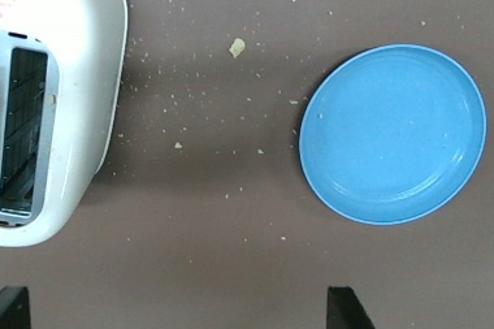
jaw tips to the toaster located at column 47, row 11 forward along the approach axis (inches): 7
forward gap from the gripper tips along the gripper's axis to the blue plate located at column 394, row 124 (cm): 38
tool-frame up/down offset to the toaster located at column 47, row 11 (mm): up by 112
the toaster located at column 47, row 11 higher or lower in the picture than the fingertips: higher
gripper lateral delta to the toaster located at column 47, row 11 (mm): left by 103
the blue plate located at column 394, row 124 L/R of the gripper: right
